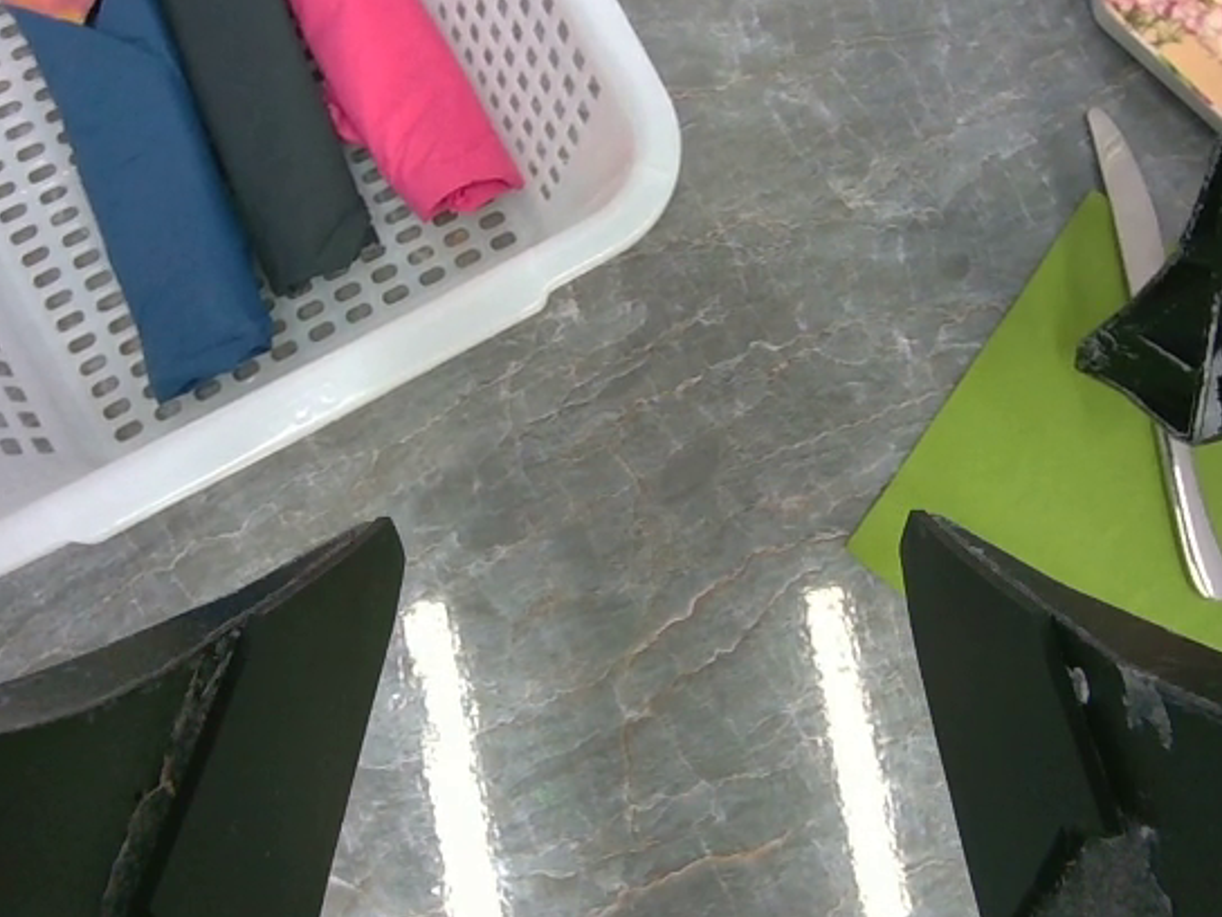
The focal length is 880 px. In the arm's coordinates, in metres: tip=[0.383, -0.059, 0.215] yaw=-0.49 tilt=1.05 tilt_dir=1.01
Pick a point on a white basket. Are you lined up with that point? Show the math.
White basket: at (55, 450)
Going straight down, the gripper lands at: (600, 565)
Gap right in the image ≈ -0.197 m
Gap up in the image ≈ 0.040 m
Image right, in the arm's axes = (cos(yaw), sin(yaw)) = (cos(-0.49), sin(-0.49)) = (0.882, -0.471)
Image up, in the arm's axes = (-sin(yaw), cos(yaw)) = (0.471, 0.882)
Move = gap right * image right + gap up * image up = -0.197 * (0.882, -0.471) + 0.040 * (0.471, 0.882) = (-0.155, 0.128) m
Goal = tip + move = (0.383, -0.059) + (-0.155, 0.128) = (0.228, 0.069) m
Distance to move = sqrt((-0.155)^2 + 0.128^2) = 0.201 m
Lined up (within 0.02 m)? 0.201 >= 0.02, so no
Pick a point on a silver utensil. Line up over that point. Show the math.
Silver utensil: at (1137, 234)
Going straight down, the gripper lands at: (600, 565)
Gap right in the image ≈ 0.241 m
Gap up in the image ≈ 0.145 m
Image right, in the arm's axes = (cos(yaw), sin(yaw)) = (cos(-0.49), sin(-0.49)) = (0.882, -0.471)
Image up, in the arm's axes = (-sin(yaw), cos(yaw)) = (0.471, 0.882)
Move = gap right * image right + gap up * image up = 0.241 * (0.882, -0.471) + 0.145 * (0.471, 0.882) = (0.281, 0.014) m
Goal = tip + move = (0.383, -0.059) + (0.281, 0.014) = (0.664, -0.045) m
Distance to move = sqrt(0.281^2 + 0.014^2) = 0.281 m
Lined up to begin with (within 0.02 m)? 0.281 >= 0.02, so no
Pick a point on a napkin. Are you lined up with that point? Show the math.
Napkin: at (400, 91)
Going straight down, the gripper lands at: (600, 565)
Gap right in the image ≈ -0.078 m
Gap up in the image ≈ 0.176 m
Image right, in the arm's axes = (cos(yaw), sin(yaw)) = (cos(-0.49), sin(-0.49)) = (0.882, -0.471)
Image up, in the arm's axes = (-sin(yaw), cos(yaw)) = (0.471, 0.882)
Move = gap right * image right + gap up * image up = -0.078 * (0.882, -0.471) + 0.176 * (0.471, 0.882) = (0.014, 0.192) m
Goal = tip + move = (0.383, -0.059) + (0.014, 0.192) = (0.397, 0.133) m
Distance to move = sqrt(0.014^2 + 0.192^2) = 0.193 m
Lined up (within 0.02 m)? 0.193 >= 0.02, so no
